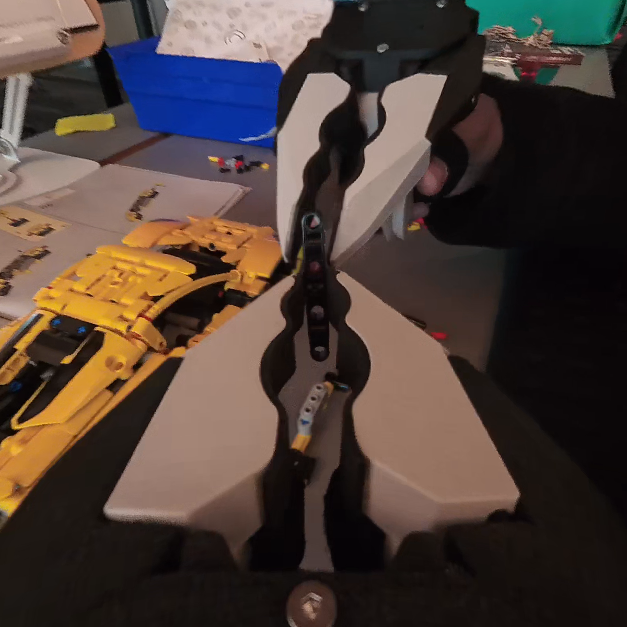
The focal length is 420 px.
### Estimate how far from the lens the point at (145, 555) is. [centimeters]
Around 5.9cm.

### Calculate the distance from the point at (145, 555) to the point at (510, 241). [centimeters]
Around 31.5cm.

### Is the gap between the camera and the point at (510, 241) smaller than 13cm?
No.

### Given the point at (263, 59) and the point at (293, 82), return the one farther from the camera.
The point at (263, 59).

